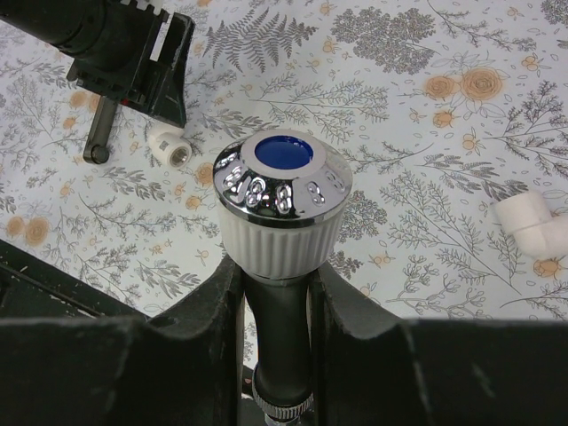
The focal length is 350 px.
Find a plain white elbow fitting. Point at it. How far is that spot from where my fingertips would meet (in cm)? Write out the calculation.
Where the fingertips would meet: at (277, 255), depth ≈ 14.9 cm
Plain white elbow fitting: at (539, 234), depth ≈ 28.9 cm
Ahead = object depth - fingertip depth = 28.9 - 14.9 = 14.0 cm
Right of the fingertips ≈ 21.7 cm
Down from the fingertips ≈ 0.0 cm
Distance = sqrt(ahead^2 + right^2 + down^2) = sqrt(14.0^2 + 21.7^2 + 0.0^2) = 25.8 cm
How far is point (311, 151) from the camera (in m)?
0.094
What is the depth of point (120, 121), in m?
0.479
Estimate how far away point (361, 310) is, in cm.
8.2
